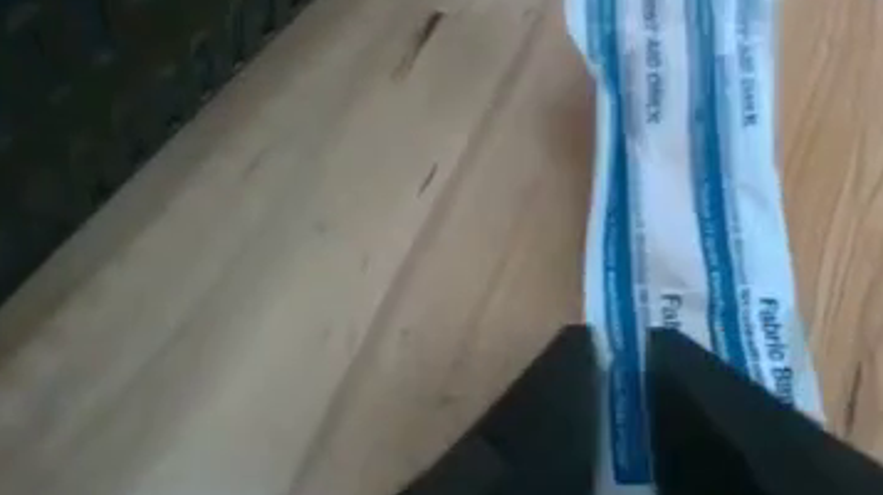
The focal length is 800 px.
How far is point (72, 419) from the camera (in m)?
0.093
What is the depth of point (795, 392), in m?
0.101
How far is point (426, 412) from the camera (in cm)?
9.7
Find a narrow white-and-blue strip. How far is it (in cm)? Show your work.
Pixel: (683, 184)
Opposite edges: (586, 226), (783, 214)
Span in pixels = sqrt((783 - 586)^2 + (226 - 214)^2) = 197 px
Real span ≈ 2.7 cm
Distance from the camera = focal length * real span / span in pixels = 800 * 2.7 / 197 = 11.0 cm
